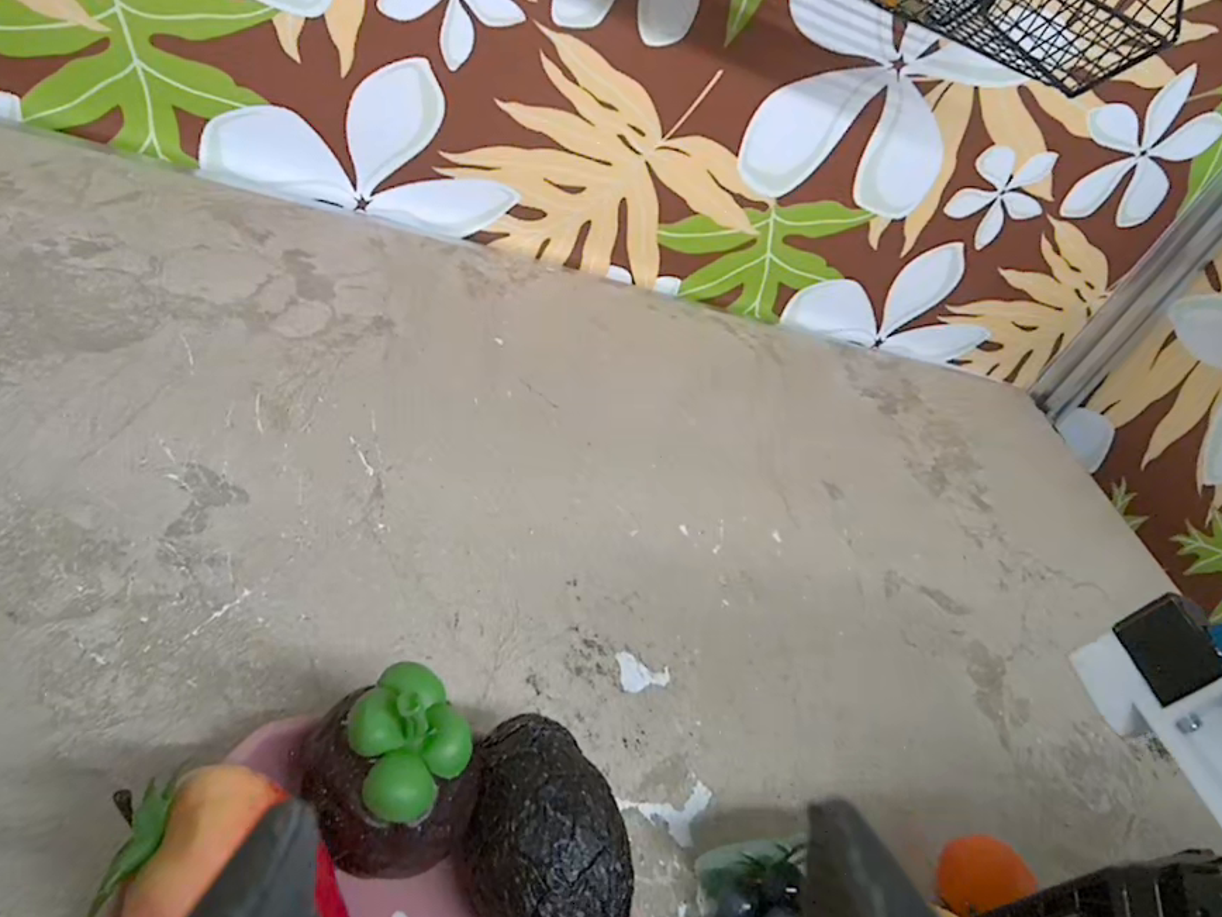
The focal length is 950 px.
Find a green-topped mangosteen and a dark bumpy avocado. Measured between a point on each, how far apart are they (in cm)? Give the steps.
Green-topped mangosteen: at (390, 781), depth: about 30.7 cm
Dark bumpy avocado: at (551, 840), depth: about 31.8 cm
Offset in the image plane: about 5.7 cm
Depth offset = 31.8 - 30.7 = 1.1 cm
Distance = sqrt(offset in the image plane^2 + depth offset^2) = sqrt(5.7^2 + 1.1^2) = 5.8 cm
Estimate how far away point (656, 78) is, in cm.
69.0
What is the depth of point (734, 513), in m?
0.594
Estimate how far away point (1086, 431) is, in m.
0.958
